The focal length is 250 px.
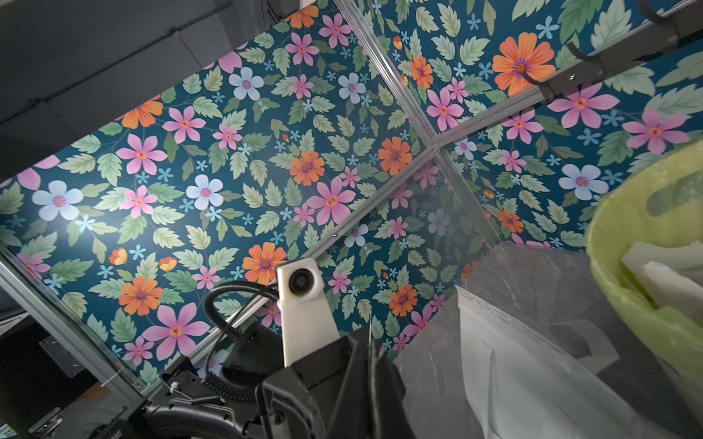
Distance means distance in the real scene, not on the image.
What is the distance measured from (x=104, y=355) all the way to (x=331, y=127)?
780mm

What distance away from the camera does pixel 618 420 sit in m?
0.184

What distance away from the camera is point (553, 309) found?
0.540 metres

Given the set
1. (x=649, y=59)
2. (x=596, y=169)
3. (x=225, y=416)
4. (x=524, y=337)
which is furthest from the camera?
(x=596, y=169)

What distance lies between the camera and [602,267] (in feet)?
0.697

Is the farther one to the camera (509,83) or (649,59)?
(509,83)

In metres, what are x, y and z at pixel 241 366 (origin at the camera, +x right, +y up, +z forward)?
(-0.112, -0.140, 0.261)

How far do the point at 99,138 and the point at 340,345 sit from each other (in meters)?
0.772

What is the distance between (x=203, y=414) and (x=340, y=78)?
2.563 ft

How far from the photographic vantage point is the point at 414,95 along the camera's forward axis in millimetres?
758

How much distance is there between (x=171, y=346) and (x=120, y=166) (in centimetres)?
44.1

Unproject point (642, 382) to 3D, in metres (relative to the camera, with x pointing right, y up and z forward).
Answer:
(0.442, -0.232, 0.358)

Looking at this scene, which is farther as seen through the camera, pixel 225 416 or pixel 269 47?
pixel 269 47

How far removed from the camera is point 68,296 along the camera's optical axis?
23.94 inches

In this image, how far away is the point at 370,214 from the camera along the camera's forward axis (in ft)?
2.581

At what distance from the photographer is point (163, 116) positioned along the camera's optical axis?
25.59 inches

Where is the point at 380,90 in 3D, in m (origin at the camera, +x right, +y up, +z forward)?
(0.095, 0.388, 0.784)

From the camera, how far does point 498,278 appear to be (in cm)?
72.7

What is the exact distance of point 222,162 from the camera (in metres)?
0.683

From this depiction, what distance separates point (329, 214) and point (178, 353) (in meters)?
0.516

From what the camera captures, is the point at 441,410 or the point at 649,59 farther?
the point at 441,410

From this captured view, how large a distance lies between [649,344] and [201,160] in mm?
826

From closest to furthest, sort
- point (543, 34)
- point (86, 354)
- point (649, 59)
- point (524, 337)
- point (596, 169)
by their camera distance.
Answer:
point (524, 337) → point (649, 59) → point (543, 34) → point (596, 169) → point (86, 354)
